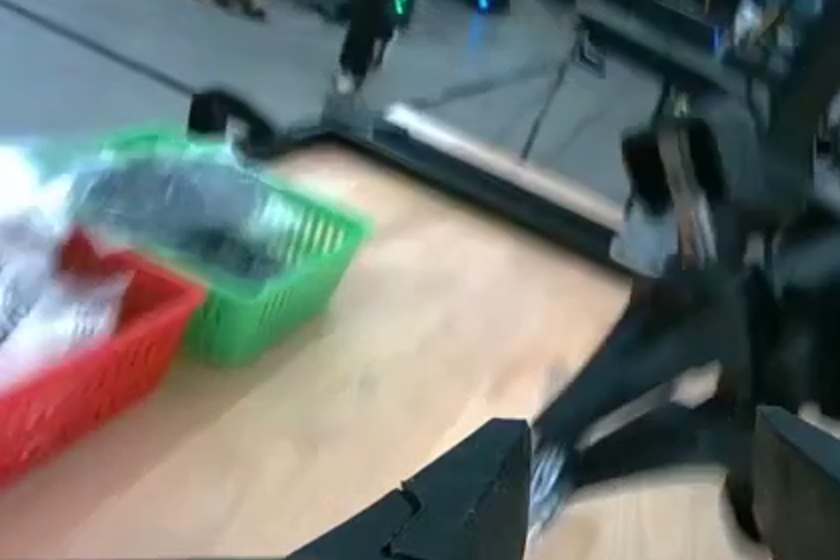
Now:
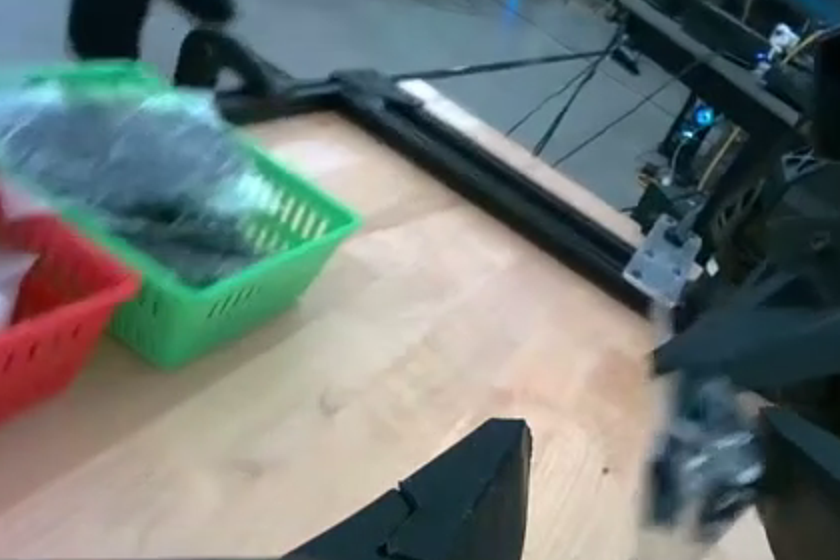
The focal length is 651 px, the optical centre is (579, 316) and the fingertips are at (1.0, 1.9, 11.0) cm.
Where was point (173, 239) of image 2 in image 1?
[223, 259]
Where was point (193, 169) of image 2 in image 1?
[229, 202]
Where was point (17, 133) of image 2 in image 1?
[93, 187]
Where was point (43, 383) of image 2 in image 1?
[144, 381]
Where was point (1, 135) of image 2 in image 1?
[83, 190]
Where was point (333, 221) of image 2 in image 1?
[348, 232]
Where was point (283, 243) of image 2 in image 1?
[310, 253]
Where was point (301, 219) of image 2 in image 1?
[321, 233]
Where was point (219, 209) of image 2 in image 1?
[254, 231]
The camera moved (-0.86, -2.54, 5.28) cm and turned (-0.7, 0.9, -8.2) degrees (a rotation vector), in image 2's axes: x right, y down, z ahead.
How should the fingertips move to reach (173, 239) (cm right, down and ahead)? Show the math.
Match in image 1: (223, 259)
Lens distortion: small
With the camera's turn undone = (223, 259) rotated by (0.7, -0.9, 8.2) degrees = (222, 199)
Parallax in x = 222 - 173 = 49 px
Pixels from centre = 222 - 579 = -357 px
Depth = (focal length * move right - pixels from centre * move ahead) / parallax = (651 * (-0.86) - (-357) * 5.28) / 49 = (-559.86 - (-1884.96)) / 49 = 1325.1 / 49 = 27.0 cm
Right of the camera ~ -17.1 cm
Down from the camera ~ -3.2 cm
Offset = (right, down, depth) - fingertips = (-17.1, -3.2, 27.0) - (1.0, 1.9, 11.0) = (-18.1, -5.1, 16.0) cm
Would closing now pinch that exact spot? no
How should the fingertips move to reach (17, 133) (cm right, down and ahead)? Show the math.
Match in image 1: (93, 187)
Lens distortion: small
With the camera's turn undone = (93, 187) rotated by (0.7, -0.9, 8.2) degrees = (100, 107)
Parallax in x = 100 - 17 = 83 px
Pixels from centre = 100 - 579 = -479 px
Depth = (focal length * move right - pixels from centre * move ahead) / parallax = (651 * (-0.86) - (-479) * 5.28) / 83 = (-559.86 - (-2529.12)) / 83 = 1969.26 / 83 = 23.7 cm
Right of the camera ~ -20.8 cm
Down from the camera ~ -6.8 cm
Offset = (right, down, depth) - fingertips = (-20.8, -6.8, 23.7) - (1.0, 1.9, 11.0) = (-21.8, -8.7, 12.7) cm
Would closing now pinch that exact spot? no
